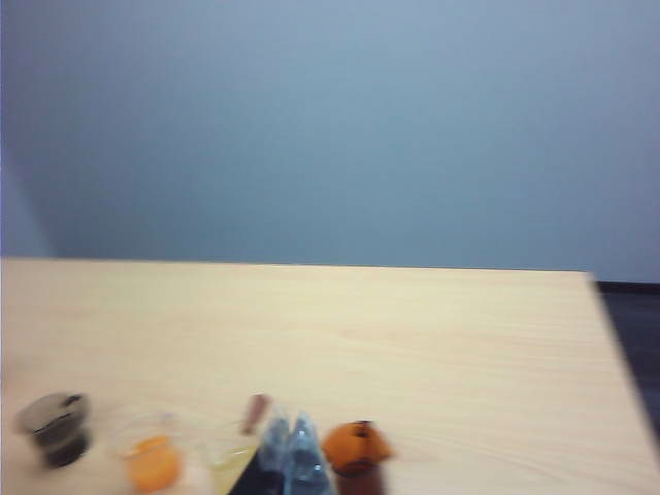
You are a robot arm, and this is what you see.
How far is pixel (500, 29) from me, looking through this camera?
It's about 1.43 m away.

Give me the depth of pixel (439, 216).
Looks like 1.79 m.

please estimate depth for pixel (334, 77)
That's 1.63 m.

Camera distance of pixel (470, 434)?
0.49 m.

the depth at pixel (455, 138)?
1.63 m, roughly.

